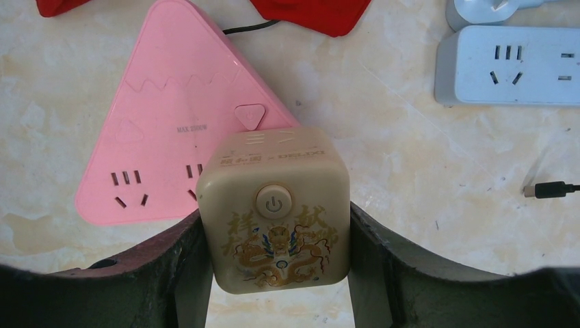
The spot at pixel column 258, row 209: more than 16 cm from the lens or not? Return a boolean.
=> false
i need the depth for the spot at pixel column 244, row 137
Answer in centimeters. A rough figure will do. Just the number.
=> 14
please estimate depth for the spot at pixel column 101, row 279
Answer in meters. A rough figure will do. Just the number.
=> 0.05
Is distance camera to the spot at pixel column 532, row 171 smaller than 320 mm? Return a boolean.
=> true
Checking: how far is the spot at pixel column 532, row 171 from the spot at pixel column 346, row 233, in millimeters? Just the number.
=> 175
